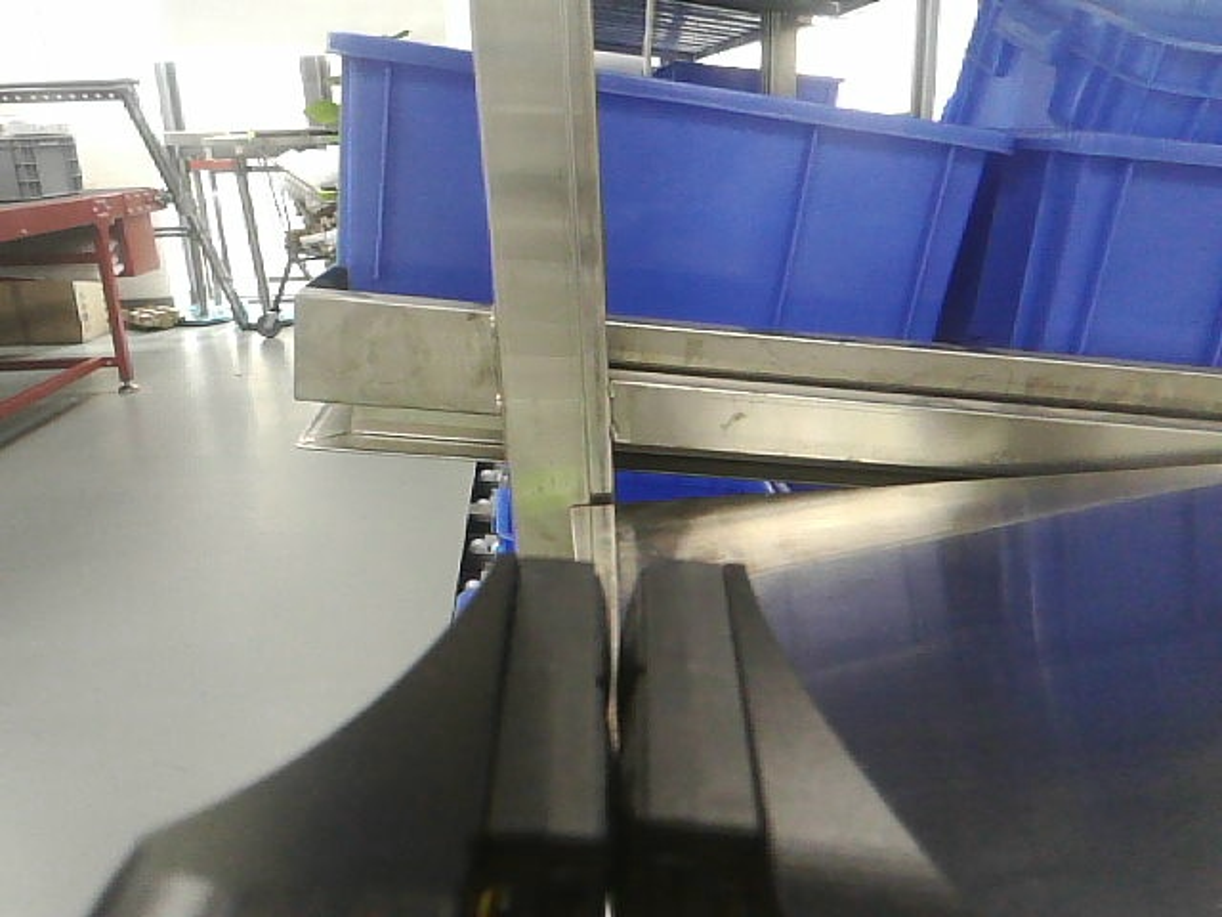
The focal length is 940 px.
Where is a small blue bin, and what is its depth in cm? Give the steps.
Position in the image: (1100, 266)
Edge pixels: (1081, 354), (1101, 133)
Apparent size = sqrt((1101 - 1081)**2 + (354 - 133)**2) = 222 px
Actual size ~ 14.2 cm
Depth = focal length * actual size / apparent size = 940 * 14.2 / 222 = 60.1 cm
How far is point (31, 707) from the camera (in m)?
1.45
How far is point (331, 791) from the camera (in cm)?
7.0
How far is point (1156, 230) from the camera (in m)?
0.62
